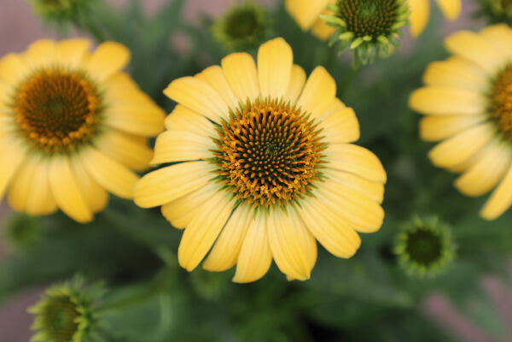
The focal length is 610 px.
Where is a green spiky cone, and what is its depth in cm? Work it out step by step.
Location: (424, 247)
Endpoints: (421, 277), (427, 217)
Apparent size = sqrt((427 - 421)^2 + (277 - 217)^2) = 60 px
Actual size ≈ 2.1 cm
Depth = focal length * actual size / apparent size = 610 * 2.1 / 60 = 21.4 cm
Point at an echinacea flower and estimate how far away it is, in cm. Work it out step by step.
Location: (263, 167)
Endpoints: (164, 91), (358, 237)
Apparent size = sqrt((358 - 164)^2 + (237 - 91)^2) = 243 px
Actual size ≈ 7.2 cm
Depth = focal length * actual size / apparent size = 610 * 7.2 / 243 = 18.1 cm
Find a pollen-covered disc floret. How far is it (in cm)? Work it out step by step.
Location: (269, 153)
Endpoints: (215, 151), (322, 156)
Apparent size = sqrt((322 - 215)^2 + (156 - 151)^2) = 107 px
Actual size ≈ 3.2 cm
Depth = focal length * actual size / apparent size = 610 * 3.2 / 107 = 18.2 cm
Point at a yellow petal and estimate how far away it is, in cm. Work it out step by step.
Location: (205, 230)
Endpoints: (182, 266), (229, 192)
Apparent size = sqrt((229 - 182)^2 + (266 - 192)^2) = 88 px
Actual size ≈ 2.5 cm
Depth = focal length * actual size / apparent size = 610 * 2.5 / 88 = 17.3 cm
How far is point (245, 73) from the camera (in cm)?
18.2
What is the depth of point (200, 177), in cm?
18.3
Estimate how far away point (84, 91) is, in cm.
20.4
